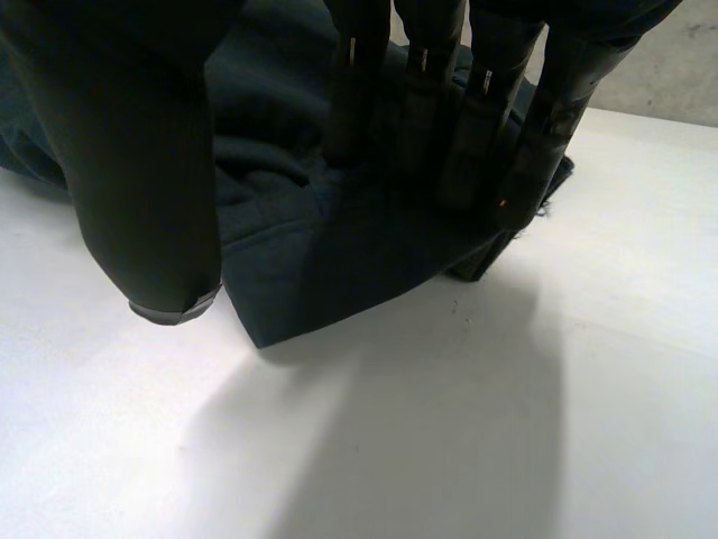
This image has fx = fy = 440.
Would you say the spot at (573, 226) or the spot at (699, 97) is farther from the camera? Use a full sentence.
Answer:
Ranking the spot at (573, 226) and the spot at (699, 97) by depth, the farther comes out as the spot at (699, 97).
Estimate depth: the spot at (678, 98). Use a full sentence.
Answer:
The spot at (678, 98) has a depth from the camera of 57.7 centimeters.
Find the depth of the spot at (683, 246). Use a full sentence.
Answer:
In this image, the depth of the spot at (683, 246) is roughly 25.8 centimeters.
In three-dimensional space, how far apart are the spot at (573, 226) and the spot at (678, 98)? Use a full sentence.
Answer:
Between the spot at (573, 226) and the spot at (678, 98), the distance is 46.6 centimeters.
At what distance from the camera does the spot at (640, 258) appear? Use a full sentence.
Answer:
The depth of the spot at (640, 258) is 24.2 centimeters.
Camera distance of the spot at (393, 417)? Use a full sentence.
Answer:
The depth of the spot at (393, 417) is 14.5 centimeters.
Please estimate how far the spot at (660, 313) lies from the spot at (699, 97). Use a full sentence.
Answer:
A straight line from the spot at (660, 313) to the spot at (699, 97) would be 53.6 centimeters long.
